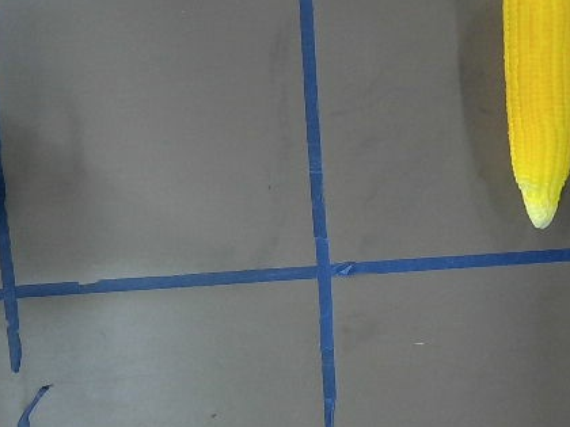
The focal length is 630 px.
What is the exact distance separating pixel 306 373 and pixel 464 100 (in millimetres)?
240

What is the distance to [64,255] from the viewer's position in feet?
1.590

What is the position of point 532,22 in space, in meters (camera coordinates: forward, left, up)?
(0.431, -0.167, 0.129)

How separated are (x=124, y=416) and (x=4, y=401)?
9.5 cm

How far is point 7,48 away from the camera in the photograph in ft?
1.573

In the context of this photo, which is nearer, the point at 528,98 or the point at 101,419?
the point at 528,98

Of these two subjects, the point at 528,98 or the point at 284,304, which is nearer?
the point at 528,98

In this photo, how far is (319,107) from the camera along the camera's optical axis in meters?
0.478

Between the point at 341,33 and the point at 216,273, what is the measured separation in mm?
203

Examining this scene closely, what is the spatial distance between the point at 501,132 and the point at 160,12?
0.882 feet

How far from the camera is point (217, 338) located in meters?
0.485

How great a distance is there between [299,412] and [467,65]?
0.966 feet

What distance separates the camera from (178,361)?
487 mm

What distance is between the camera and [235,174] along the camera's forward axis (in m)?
0.480

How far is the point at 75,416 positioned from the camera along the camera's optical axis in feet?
1.606

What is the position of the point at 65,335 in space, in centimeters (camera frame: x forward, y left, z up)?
(48.7, 17.0, -9.5)

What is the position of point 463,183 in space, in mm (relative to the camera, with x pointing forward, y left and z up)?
(478, -135, 22)

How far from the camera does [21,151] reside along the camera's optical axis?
18.98 inches

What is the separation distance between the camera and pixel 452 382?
484 mm

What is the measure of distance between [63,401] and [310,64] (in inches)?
12.73

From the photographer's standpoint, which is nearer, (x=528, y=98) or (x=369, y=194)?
(x=528, y=98)
